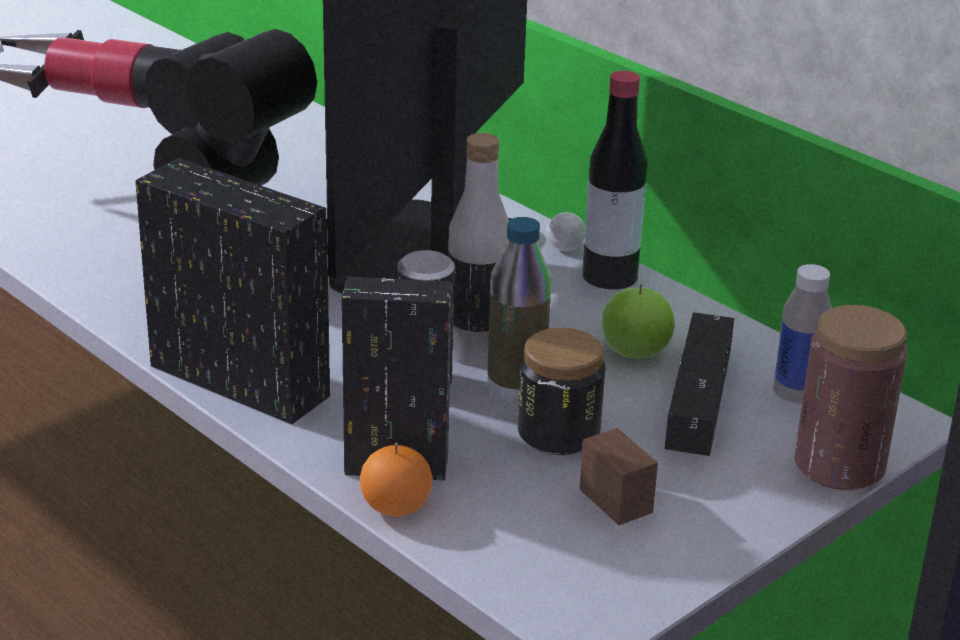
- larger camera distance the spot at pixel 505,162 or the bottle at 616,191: spot at pixel 505,162
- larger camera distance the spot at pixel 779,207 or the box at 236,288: spot at pixel 779,207
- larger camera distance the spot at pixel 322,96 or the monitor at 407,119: spot at pixel 322,96
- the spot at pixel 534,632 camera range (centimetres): 138
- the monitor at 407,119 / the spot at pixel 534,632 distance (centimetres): 57
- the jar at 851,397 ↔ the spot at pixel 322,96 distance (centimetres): 122
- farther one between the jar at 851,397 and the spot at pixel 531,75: spot at pixel 531,75
